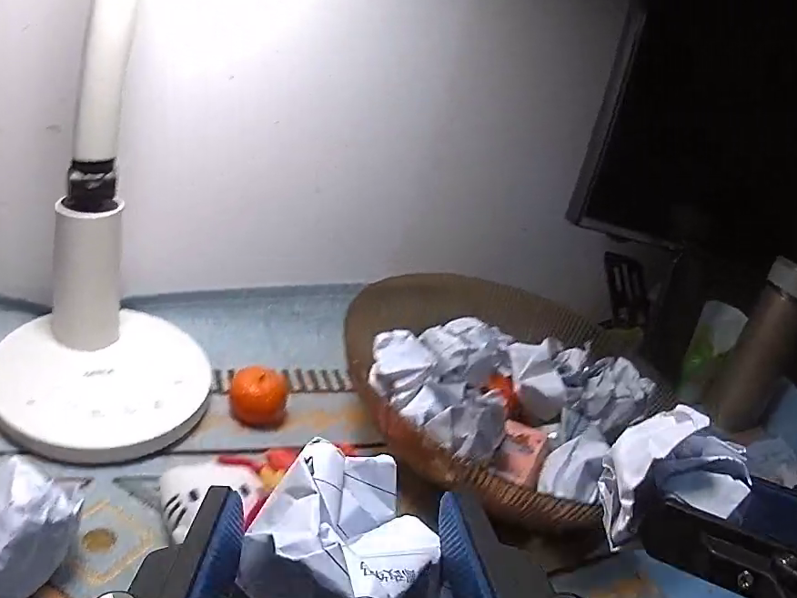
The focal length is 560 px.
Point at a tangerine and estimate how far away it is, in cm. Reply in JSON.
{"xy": [259, 396], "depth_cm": 35.7}
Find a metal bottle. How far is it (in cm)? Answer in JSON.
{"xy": [767, 340], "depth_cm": 46.0}
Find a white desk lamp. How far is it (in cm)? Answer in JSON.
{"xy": [97, 378], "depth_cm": 34.5}
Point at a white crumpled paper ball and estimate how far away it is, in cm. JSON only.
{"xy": [347, 572], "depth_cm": 9.5}
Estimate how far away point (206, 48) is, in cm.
35.4
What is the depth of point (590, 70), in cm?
45.0
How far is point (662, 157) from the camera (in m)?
0.390
